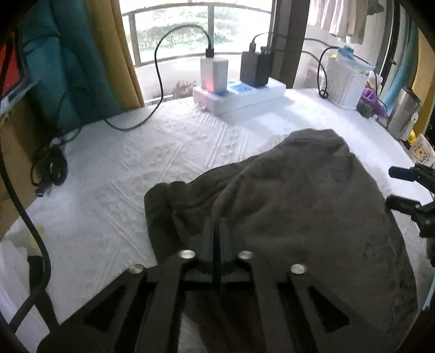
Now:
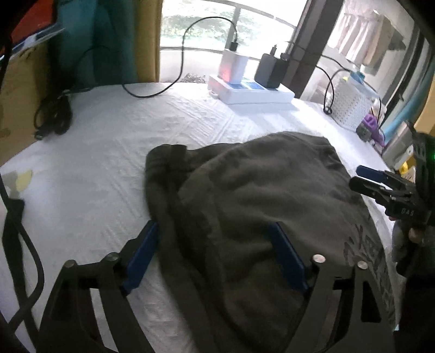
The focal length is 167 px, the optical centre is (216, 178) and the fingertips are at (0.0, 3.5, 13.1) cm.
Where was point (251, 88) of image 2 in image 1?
[238, 93]
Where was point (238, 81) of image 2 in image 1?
[223, 87]
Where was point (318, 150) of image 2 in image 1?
[330, 145]
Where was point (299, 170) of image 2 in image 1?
[313, 176]
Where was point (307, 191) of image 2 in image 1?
[323, 198]
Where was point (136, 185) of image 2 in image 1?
[139, 228]
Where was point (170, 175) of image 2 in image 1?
[173, 213]
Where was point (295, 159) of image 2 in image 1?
[308, 165]
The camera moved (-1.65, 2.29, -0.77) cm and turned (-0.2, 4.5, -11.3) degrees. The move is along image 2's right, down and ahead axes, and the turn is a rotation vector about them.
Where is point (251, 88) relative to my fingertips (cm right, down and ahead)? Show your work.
Same point in image 1: (238, 93)
Lens distortion: significant, but it mostly cancels in the depth
With the camera's turn undone = (238, 93) rotated by (0.2, -4.5, 11.3) degrees = (241, 98)
Parallax in x = 241 − 251 = -10 px
Pixels from centre = 241 − 216 = 25 px
Depth = (focal length × move right − pixels from centre × move ahead) / parallax = (167 × (-1.65) − 25 × (-0.77)) / (-10) = (-275.55 − (-19.25)) / (-10) = -256.3 / (-10) = 25.6 cm
Right of the camera ≈ 6.0 cm
Down from the camera ≈ -15.6 cm
From the fingertips = (right, down, depth) − fingertips = (6.0, -15.6, 25.6) − (0.0, 3.5, 13.1) = (6.0, -19.1, 12.5) cm
Would closing now pinch that exact spot? no
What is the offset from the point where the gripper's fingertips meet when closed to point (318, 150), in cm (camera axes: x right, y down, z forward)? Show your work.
Same point in image 1: (330, 145)
Lens distortion: too large to triangulate
Depth by eye ≈ 19.7 cm
Right of the camera ≈ 14.0 cm
Down from the camera ≈ -3.8 cm
From the fingertips = (right, down, depth) − fingertips = (14.0, -3.8, 19.7) − (0.0, 3.5, 13.1) = (14.0, -7.3, 6.6) cm
Would closing now pinch that exact spot? no
